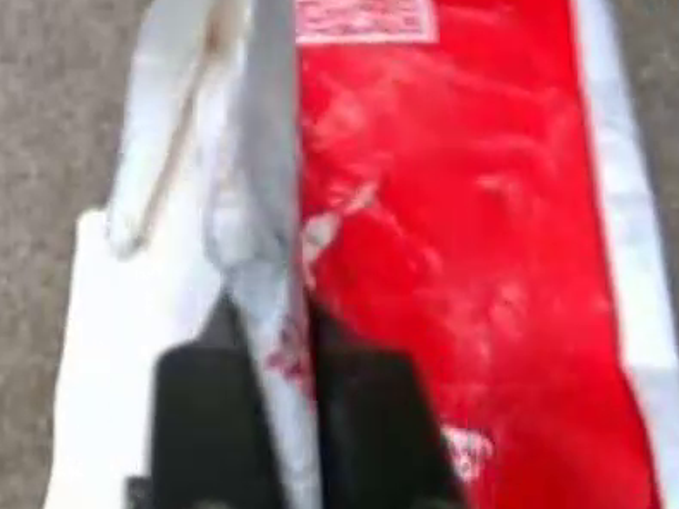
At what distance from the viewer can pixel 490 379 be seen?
6.07 inches

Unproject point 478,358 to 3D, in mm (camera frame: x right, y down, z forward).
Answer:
(24, 14, 156)

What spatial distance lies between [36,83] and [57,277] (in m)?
0.050

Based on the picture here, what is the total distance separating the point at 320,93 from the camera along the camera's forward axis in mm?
175

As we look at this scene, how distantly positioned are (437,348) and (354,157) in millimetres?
34

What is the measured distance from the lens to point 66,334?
6.49 inches

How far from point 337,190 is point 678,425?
67 mm

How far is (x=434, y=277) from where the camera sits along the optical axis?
16.1 cm

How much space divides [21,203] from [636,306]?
131mm

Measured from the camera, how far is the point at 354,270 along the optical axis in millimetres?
159

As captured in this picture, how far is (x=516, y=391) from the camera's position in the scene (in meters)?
0.154

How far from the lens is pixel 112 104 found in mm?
205

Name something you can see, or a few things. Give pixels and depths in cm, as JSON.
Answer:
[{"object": "wrapper", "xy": [468, 210], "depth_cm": 16.8}]

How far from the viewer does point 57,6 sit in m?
0.223

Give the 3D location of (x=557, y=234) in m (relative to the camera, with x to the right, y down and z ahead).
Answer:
(0.040, -0.002, 0.169)
